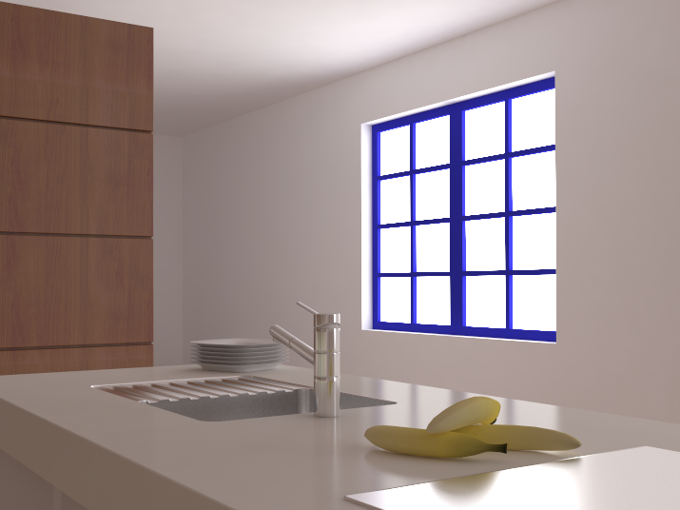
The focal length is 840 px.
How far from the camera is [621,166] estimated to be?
4150 millimetres

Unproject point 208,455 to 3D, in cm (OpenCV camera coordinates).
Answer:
(-17, 26, 107)

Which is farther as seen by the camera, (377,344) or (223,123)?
(223,123)

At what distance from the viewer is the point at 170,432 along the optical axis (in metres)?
1.24

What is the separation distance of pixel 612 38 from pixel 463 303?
69.3 inches

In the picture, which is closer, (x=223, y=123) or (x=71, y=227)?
(x=71, y=227)

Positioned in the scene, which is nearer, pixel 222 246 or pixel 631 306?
pixel 631 306

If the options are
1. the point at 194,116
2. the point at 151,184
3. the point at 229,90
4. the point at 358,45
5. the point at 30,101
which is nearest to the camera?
the point at 30,101

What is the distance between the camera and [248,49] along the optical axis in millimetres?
5316

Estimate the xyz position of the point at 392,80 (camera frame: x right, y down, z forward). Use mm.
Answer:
(344, -1153, 5631)

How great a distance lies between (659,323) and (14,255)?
2.84 meters

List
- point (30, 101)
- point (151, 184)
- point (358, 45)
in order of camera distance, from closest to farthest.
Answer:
point (30, 101) → point (151, 184) → point (358, 45)

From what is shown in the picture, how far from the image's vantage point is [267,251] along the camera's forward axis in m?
6.95

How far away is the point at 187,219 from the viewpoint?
8241 millimetres

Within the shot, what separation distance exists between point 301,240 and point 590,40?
9.36ft

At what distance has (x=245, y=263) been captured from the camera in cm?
725

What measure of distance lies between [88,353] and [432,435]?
7.27 ft

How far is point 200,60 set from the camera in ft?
18.2

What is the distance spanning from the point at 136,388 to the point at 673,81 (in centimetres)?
307

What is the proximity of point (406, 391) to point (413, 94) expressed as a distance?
13.0 ft

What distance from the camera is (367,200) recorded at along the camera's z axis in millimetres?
5919

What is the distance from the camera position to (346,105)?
605 cm

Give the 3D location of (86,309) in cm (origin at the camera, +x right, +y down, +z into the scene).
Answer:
(-92, 20, 302)
